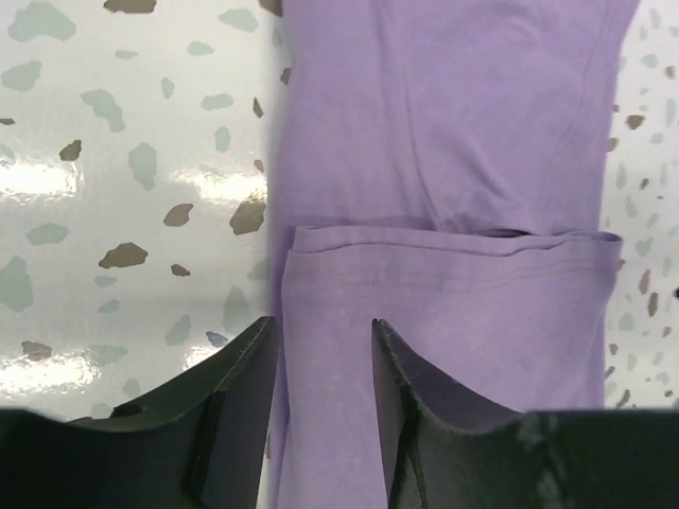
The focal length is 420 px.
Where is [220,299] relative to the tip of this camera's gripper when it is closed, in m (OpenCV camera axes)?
(-0.052, -0.004, 0.050)

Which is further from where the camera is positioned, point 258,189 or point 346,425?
point 346,425

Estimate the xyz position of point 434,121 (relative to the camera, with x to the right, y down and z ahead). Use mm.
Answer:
(50, -77, 233)

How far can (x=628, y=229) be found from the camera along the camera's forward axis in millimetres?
310

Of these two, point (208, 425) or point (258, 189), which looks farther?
point (258, 189)

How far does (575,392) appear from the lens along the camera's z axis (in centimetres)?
29.5

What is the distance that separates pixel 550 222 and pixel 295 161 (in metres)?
0.18

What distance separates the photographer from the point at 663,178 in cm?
31.9

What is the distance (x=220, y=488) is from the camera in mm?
76

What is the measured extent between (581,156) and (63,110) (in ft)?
0.98

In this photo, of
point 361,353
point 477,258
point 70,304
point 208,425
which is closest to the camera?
point 208,425

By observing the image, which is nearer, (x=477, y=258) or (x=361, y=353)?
(x=361, y=353)

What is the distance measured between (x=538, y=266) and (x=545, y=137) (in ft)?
0.28

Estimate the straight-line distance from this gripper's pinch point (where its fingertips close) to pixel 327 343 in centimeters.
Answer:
7.1

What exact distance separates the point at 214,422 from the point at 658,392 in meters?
0.41

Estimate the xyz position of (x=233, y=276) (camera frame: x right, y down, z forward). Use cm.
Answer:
(-5.4, 0.9, 20.0)

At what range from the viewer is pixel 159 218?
18.4 cm

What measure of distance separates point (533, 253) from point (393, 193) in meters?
0.11

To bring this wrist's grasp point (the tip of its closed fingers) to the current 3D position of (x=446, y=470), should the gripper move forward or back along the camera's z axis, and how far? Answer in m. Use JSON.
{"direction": "back", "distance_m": 0.096}

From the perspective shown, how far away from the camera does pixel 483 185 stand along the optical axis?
0.25 meters

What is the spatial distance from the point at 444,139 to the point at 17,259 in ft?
0.70

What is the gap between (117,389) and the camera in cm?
18.5

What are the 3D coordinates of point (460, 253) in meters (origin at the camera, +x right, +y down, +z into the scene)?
(0.067, -0.002, 0.240)

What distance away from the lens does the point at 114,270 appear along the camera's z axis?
179 mm

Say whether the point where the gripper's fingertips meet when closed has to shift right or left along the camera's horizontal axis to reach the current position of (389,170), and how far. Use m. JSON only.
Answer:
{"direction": "right", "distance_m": 0.032}

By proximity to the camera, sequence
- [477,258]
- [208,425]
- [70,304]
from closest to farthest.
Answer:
1. [208,425]
2. [70,304]
3. [477,258]

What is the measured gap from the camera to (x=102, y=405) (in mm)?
184
